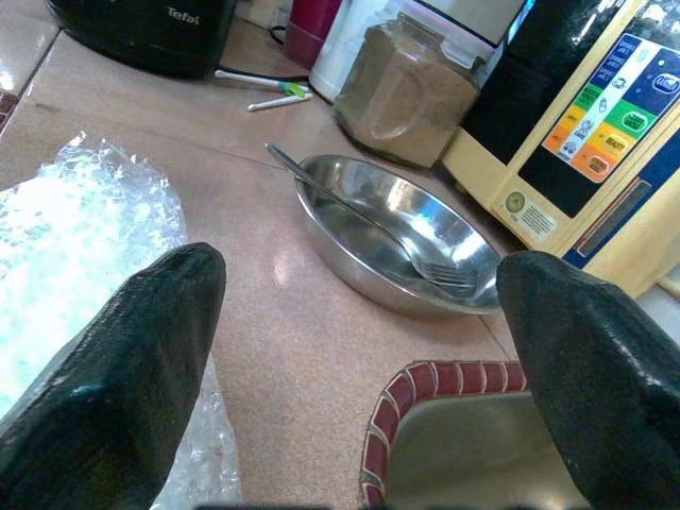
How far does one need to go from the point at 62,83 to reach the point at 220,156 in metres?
0.122

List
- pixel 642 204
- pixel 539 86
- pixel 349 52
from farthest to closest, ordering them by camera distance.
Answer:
pixel 349 52, pixel 539 86, pixel 642 204

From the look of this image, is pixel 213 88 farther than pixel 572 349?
Yes

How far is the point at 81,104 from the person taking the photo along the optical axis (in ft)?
0.943

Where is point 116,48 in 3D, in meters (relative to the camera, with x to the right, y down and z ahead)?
(-0.183, -0.165, 0.345)

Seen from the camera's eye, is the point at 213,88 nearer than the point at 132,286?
No

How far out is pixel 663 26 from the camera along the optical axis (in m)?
0.306

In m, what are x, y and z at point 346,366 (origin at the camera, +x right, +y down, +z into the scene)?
(0.004, 0.055, 0.200)

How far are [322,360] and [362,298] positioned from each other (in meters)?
0.061

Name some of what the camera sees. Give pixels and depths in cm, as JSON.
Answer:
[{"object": "bowl", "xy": [398, 228], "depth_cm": 32.9}]

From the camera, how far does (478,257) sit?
0.307m

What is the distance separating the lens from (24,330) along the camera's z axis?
10.0 centimetres

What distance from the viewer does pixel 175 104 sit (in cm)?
34.9

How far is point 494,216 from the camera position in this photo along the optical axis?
1.344 ft

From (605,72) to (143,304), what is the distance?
392 millimetres

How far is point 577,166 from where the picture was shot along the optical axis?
34.5 cm

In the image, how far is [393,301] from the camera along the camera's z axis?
236 mm

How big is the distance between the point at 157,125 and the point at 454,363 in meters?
0.260
